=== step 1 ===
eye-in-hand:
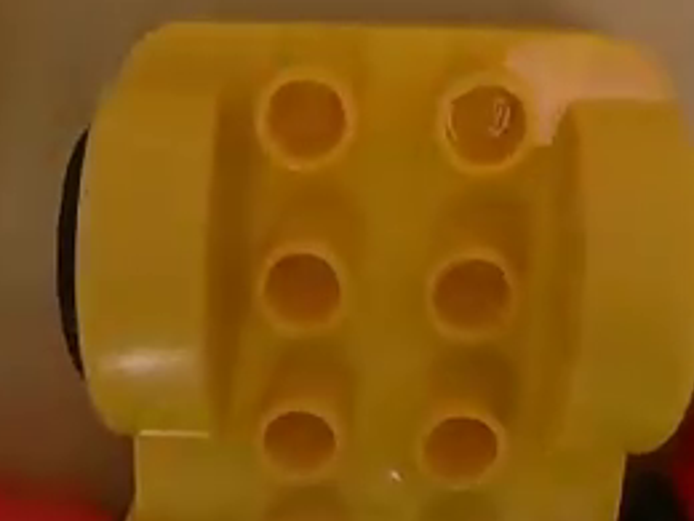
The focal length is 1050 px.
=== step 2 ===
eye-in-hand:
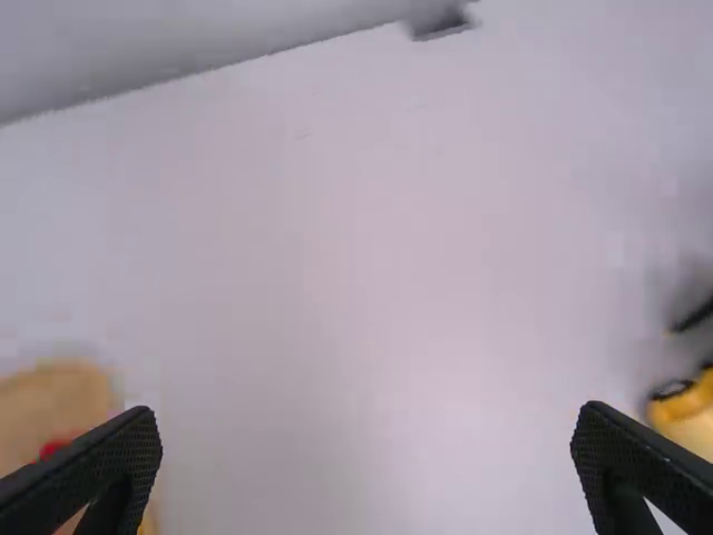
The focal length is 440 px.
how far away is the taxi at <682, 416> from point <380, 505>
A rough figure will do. approximately 8 inches
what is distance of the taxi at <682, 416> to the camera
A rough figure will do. approximately 11 inches
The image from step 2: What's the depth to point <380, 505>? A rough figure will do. approximately 10 inches
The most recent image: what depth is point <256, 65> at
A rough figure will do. approximately 14 inches
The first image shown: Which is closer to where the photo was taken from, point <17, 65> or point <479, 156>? point <479, 156>
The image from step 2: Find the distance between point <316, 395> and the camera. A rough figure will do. approximately 11 inches
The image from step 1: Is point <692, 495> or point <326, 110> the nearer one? point <326, 110>
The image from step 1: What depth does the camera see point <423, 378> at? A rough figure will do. approximately 4 inches
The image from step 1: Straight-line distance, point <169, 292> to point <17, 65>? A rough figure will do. approximately 2 inches
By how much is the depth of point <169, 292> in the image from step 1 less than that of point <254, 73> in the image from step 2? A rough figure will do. 11 inches
